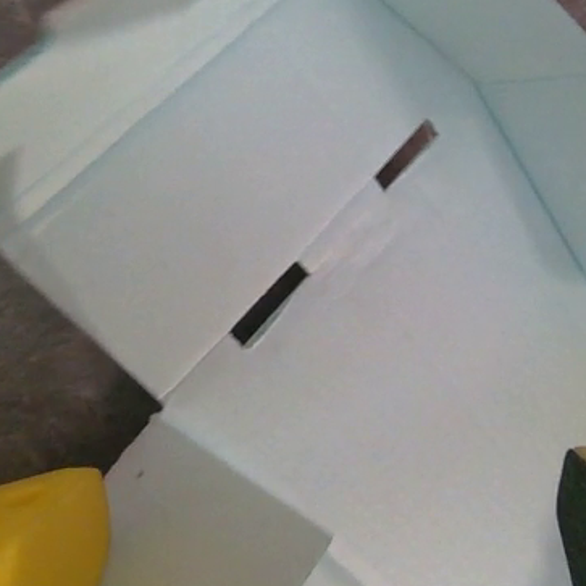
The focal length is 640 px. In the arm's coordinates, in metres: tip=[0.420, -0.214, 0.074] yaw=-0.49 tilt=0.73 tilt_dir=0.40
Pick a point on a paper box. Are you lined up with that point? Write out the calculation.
Paper box: pixel (315, 160)
Going straight down, the gripper lands at: (237, 435)
Gap right in the picture ≈ 0.014 m
Gap up in the picture ≈ 0.056 m
Picture right, in the arm's axes = (cos(yaw), sin(yaw)) = (cos(-0.49), sin(-0.49)) = (0.882, -0.471)
Picture up, in the arm's axes = (-sin(yaw), cos(yaw)) = (0.471, 0.882)
Move = gap right * picture right + gap up * picture up = 0.014 * (0.882, -0.471) + 0.056 * (0.471, 0.882) = (0.039, 0.043) m
Goal = tip + move = (0.420, -0.214) + (0.039, 0.043) = (0.459, -0.171) m
Length of the move = sqrt(0.039^2 + 0.043^2) = 0.058 m
Lined up (within 0.02 m)? 0.058 >= 0.02, so no
